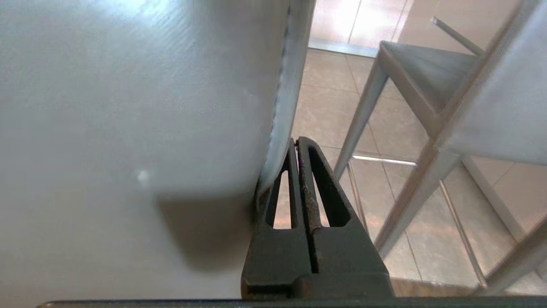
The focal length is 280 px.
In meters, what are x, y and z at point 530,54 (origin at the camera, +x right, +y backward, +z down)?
(0.320, -0.347, -0.126)

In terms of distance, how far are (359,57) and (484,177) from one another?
142.4cm

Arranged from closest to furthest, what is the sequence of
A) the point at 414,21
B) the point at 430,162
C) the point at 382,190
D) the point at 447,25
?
the point at 430,162 → the point at 382,190 → the point at 447,25 → the point at 414,21

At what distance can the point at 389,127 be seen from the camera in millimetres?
1511

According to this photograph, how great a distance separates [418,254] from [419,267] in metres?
0.048

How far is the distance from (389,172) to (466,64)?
633 millimetres

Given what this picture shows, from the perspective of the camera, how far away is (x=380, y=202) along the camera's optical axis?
3.540ft

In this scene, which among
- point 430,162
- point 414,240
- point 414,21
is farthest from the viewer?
point 414,21

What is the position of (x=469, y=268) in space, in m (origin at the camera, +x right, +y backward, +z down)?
(0.636, -0.906, 0.377)

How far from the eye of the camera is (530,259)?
2.073ft

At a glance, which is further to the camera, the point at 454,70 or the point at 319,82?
the point at 319,82

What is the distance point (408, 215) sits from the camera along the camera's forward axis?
559 mm

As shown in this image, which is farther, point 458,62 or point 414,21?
point 414,21

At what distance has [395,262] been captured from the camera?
0.890 meters

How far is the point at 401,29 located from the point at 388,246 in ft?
6.506

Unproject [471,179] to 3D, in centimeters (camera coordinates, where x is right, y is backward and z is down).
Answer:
(89.2, -125.8, 11.1)

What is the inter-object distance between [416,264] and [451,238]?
204 mm

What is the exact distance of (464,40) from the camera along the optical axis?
137.9 centimetres

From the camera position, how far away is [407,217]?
22.09 inches

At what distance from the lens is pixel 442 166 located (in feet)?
1.574

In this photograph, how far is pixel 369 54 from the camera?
224.3 cm

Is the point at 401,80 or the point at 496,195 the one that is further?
the point at 496,195

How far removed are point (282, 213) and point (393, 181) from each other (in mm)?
535
